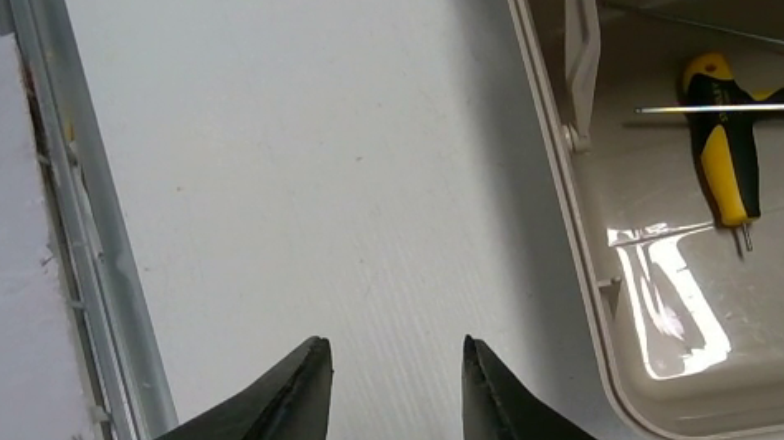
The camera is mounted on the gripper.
Operator: gap between jaw tips and the metal rail at 58,157 in centimetres?
Robot: 32.2
